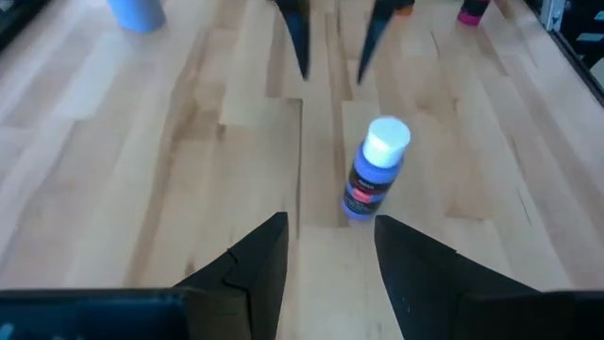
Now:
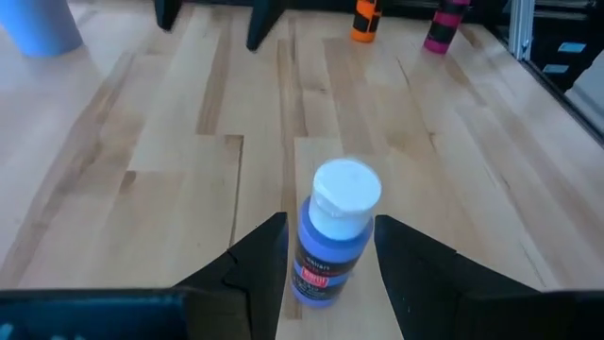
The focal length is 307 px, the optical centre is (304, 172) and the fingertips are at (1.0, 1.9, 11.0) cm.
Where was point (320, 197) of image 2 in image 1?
[372, 139]
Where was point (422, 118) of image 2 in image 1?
[448, 86]
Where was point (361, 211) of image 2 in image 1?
[397, 148]
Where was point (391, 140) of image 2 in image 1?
[419, 104]
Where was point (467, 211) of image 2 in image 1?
[478, 163]
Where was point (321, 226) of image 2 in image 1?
[370, 157]
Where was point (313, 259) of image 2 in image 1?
[363, 180]
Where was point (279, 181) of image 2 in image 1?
[331, 135]
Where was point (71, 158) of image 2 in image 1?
[177, 113]
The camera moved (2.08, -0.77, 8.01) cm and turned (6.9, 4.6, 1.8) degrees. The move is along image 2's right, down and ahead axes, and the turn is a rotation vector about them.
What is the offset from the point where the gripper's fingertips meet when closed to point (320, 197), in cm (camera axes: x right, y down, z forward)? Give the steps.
In image 1: (372, 139)
Lens distortion: small
With the camera's turn undone = (372, 139) rotated by (-6.9, -4.6, -1.8) degrees = (346, 175)
Shift in x = 346 - 320 = 26 px
Pixels from centre = 346 - 304 = 42 px
Depth = (focal length * move right - pixels from centre * move ahead) / shift = (307 * 2.08 - 42 * 8.01) / 26 = (638.56 - 336.42) / 26 = 302.14 / 26 = 11.6 cm
Right of the camera = (x - centre x) * depth / focal length = (320 - 304) * 11.6 / 307 = 0.6 cm
Down from the camera = (y - centre y) * depth / focal length = (197 - 172) * 11.6 / 307 = 0.9 cm
From the fingertips = (right, down, depth) - fingertips = (0.6, 0.9, 11.6) - (1.0, 1.9, 11.0) = (-0.4, -1.0, 0.6) cm
Would closing now pinch that exact spot? maybe
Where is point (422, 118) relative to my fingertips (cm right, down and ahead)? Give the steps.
In image 1: (448, 86)
Lens distortion: small
With the camera's turn undone = (448, 86) rotated by (-6.9, -4.6, -1.8) degrees = (414, 123)
Shift in x = 414 - 422 = -8 px, too small to triangulate
Depth by eye: about 31.5 cm
Right of the camera = (x - centre x) * depth / focal length = (422 - 304) * 31.5 / 307 = 12.1 cm
Down from the camera = (y - centre y) * depth / focal length = (118 - 172) * 31.5 / 307 = -5.5 cm
From the fingertips = (right, down, depth) - fingertips = (12.1, -5.5, 31.5) - (1.0, 1.9, 11.0) = (11.1, -7.4, 20.5) cm
Would closing now pinch that exact spot? no
